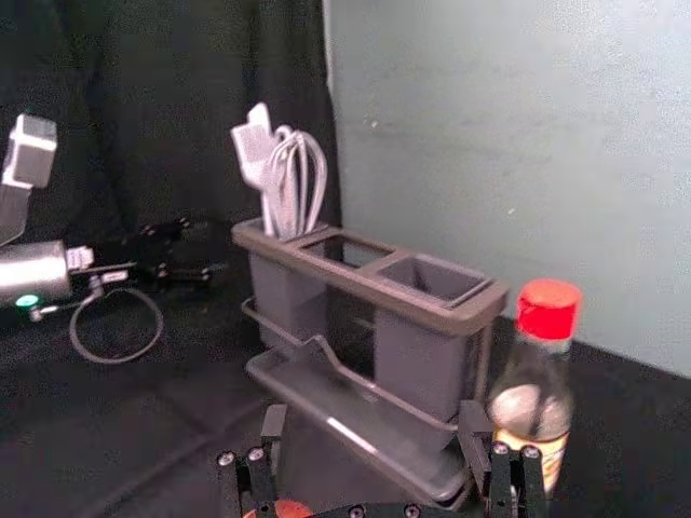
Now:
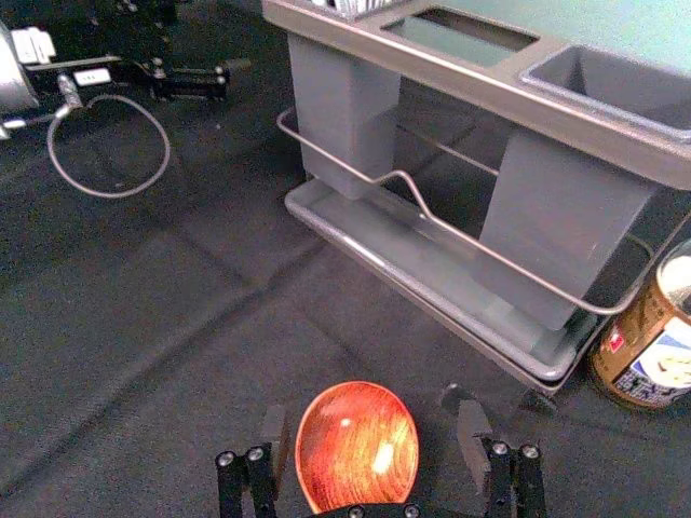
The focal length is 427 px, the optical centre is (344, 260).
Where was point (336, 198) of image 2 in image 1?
[286, 365]
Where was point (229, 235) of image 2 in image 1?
[199, 394]
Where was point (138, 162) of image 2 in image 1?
[135, 338]
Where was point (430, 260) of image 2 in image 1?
[357, 410]
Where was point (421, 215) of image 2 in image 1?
[353, 375]
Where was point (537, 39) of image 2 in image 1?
[392, 252]
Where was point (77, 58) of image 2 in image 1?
[107, 265]
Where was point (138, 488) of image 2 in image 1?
out of view
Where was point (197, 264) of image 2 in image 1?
[169, 417]
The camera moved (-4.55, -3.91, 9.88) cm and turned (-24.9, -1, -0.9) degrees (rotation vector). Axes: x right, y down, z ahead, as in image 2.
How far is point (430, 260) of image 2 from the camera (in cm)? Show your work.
Same point in image 1: (357, 410)
Lens distortion: small
Corrected for the turn = (357, 410) rotated by (24.9, 1, 0.9) degrees = (363, 219)
Disparity in x = 363 - 430 = -67 px
Pixels from centre = 363 - 344 = 19 px
Depth = (focal length × move right - pixels from centre × move ahead) / disparity = (427 × (-4.55) - 19 × 9.88) / (-67) = (-1942.85 - 187.72) / (-67) = -2130.57 / (-67) = 31.8 cm
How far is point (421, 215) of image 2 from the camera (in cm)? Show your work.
Same point in image 1: (353, 375)
Lens distortion: small
Corrected for the turn = (353, 375) rotated by (24.9, 1, 0.9) degrees = (360, 186)
Disparity in x = 360 - 421 = -61 px
Pixels from centre = 360 - 344 = 16 px
Depth = (focal length × move right - pixels from centre × move ahead) / disparity = (427 × (-4.55) - 16 × 9.88) / (-61) = (-1942.85 - 158.08) / (-61) = -2100.93 / (-61) = 34.4 cm
